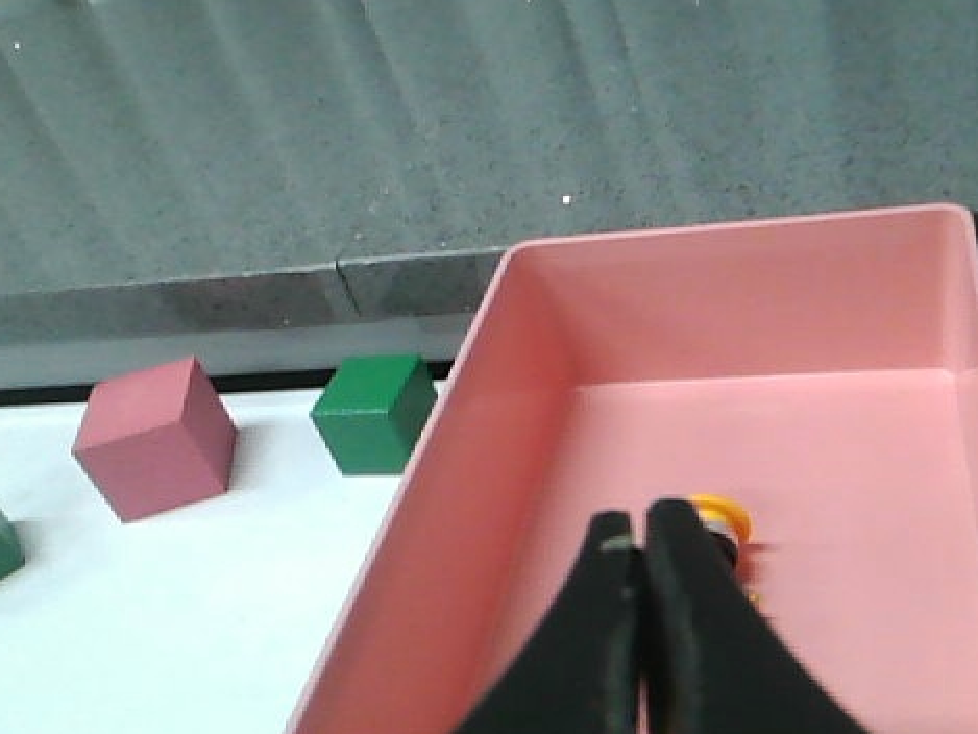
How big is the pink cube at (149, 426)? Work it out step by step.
Actual size ≈ 8.2 cm
Opposite edges: (133, 372), (174, 507)
Size in the image = √((174 - 133)² + (507 - 372)²) = 141 px
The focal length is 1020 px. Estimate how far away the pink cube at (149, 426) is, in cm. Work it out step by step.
Depth = focal length · actual size / size in the image = 1020 · 8.2 / 141 = 59.3 cm
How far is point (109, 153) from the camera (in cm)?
79.8
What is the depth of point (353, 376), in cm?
57.6
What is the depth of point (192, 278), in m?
0.605
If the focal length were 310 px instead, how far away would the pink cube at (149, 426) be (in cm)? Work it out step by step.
Depth = focal length · actual size / size in the image = 310 · 8.2 / 141 = 18.0 cm
